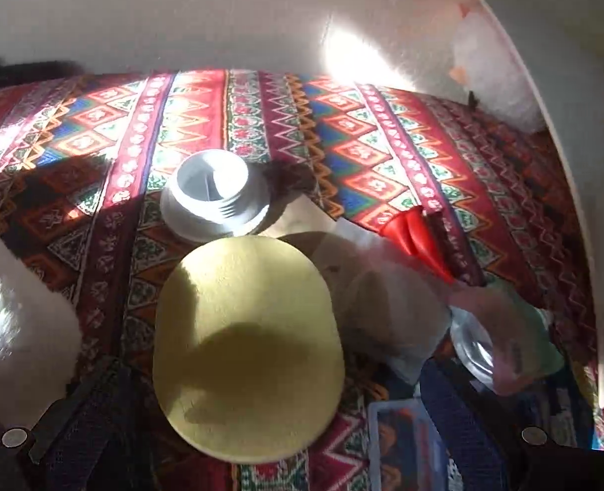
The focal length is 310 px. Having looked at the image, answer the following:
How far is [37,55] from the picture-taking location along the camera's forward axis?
26.8cm

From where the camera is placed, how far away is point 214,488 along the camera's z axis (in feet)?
0.388

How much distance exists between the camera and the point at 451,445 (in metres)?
0.075

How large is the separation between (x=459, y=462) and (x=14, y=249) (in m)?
0.280

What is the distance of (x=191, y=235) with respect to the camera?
19.2cm

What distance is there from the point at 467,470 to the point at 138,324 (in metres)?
0.172

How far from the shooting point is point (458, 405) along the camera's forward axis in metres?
0.079

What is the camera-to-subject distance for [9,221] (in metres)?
0.174

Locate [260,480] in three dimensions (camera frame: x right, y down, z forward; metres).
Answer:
(-0.018, 0.116, 0.125)

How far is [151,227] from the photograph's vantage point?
203 mm

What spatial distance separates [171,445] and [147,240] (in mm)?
131

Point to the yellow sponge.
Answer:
[248, 352]

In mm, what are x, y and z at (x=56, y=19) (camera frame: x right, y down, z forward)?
(-313, -300, 243)

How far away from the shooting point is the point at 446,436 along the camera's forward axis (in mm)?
79
